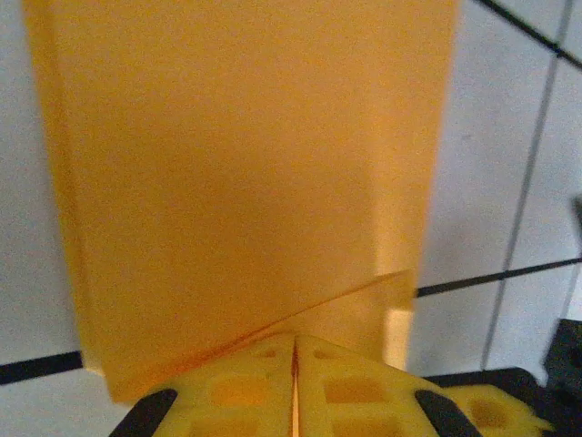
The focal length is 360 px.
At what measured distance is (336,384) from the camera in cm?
7.1

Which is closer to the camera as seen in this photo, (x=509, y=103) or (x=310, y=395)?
(x=310, y=395)

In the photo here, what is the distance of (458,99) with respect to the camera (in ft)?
0.39

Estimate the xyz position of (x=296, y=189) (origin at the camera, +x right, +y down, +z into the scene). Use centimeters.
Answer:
(0.2, -0.8, 8.9)

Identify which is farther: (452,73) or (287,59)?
(452,73)

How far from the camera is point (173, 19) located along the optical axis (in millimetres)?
66

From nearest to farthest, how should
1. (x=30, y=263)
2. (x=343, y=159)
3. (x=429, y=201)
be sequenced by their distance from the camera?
(x=30, y=263)
(x=343, y=159)
(x=429, y=201)

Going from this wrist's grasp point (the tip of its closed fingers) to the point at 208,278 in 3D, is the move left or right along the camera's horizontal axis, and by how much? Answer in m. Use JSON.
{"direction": "left", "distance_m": 0.020}

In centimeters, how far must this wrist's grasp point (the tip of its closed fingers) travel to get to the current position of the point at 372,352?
3.9

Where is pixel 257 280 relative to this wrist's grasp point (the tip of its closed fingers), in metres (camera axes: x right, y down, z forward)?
(-0.009, -0.019, -0.005)

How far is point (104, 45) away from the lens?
60 mm

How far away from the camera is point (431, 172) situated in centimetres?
12.0

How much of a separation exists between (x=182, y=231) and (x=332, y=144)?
0.04m

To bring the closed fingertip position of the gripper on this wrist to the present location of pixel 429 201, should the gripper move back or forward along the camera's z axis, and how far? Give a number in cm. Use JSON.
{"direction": "forward", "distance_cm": 2.9}

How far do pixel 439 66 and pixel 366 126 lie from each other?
1.41 inches

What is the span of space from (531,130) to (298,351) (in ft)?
0.47

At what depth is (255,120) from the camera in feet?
0.26

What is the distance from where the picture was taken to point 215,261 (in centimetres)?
8.1

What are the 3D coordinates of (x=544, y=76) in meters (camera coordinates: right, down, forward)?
(0.107, -0.060, 0.150)

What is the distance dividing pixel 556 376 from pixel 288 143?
129 millimetres

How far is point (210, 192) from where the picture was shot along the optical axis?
0.08 meters

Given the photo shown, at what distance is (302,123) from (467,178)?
0.260ft

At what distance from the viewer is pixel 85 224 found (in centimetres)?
6.5

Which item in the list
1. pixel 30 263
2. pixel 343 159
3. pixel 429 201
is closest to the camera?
pixel 30 263

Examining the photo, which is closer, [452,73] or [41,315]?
[41,315]

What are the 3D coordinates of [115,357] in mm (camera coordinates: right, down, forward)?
(-35, 28, 72)
